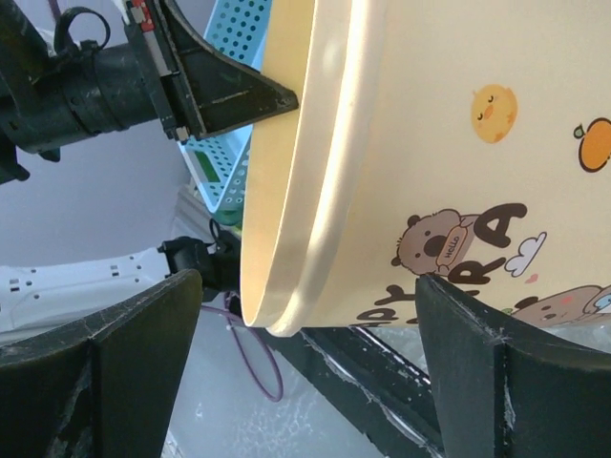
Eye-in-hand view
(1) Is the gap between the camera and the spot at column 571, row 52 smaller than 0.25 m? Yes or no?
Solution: yes
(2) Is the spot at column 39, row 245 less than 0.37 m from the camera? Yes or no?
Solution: no
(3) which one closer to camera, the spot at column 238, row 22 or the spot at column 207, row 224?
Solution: the spot at column 238, row 22
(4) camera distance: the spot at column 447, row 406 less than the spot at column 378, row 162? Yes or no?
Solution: yes
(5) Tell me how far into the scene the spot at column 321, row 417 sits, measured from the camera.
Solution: 0.561 m
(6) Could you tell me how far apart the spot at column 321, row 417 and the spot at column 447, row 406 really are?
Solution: 0.499 m
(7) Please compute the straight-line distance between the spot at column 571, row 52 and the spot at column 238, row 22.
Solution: 0.536 m
